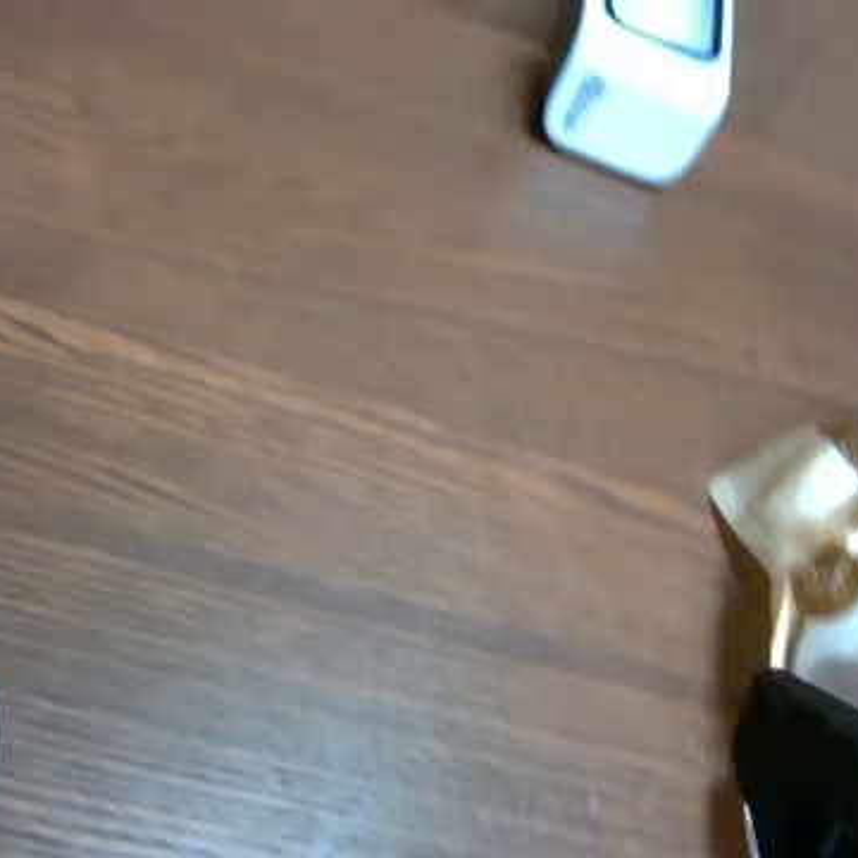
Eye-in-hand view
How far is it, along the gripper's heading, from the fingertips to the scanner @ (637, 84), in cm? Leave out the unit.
37

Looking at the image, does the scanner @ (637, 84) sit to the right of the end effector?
yes

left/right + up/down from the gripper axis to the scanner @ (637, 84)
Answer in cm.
right 15, up 6

